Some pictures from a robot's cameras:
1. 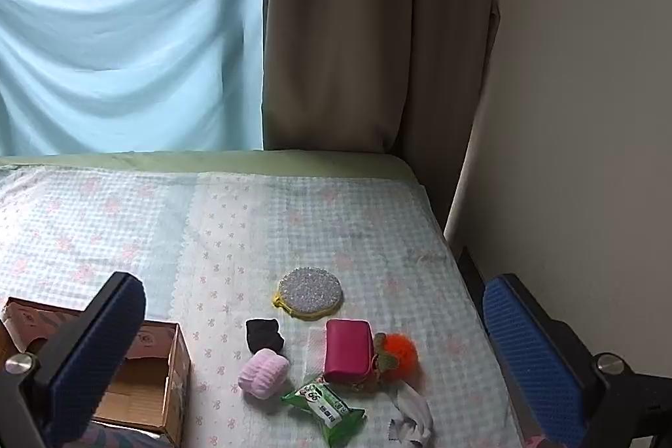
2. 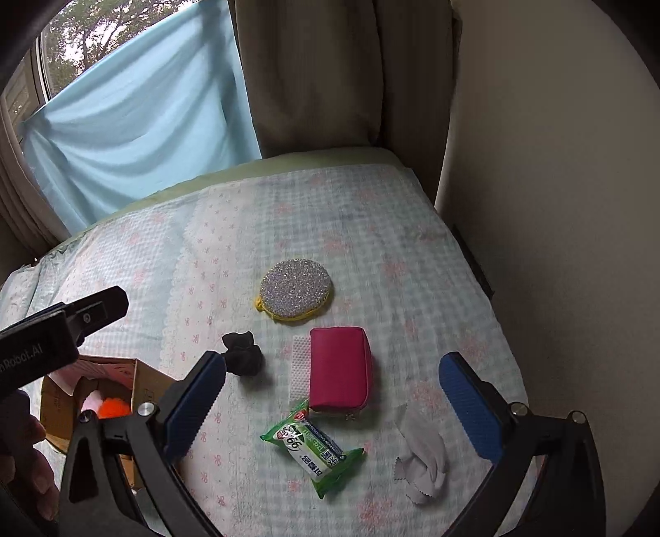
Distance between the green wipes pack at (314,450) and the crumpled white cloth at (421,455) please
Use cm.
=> Roughly 11.5 cm
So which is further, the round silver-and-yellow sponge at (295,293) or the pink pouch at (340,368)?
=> The round silver-and-yellow sponge
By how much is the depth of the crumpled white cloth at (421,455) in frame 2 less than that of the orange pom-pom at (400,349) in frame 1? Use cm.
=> 32.3 cm
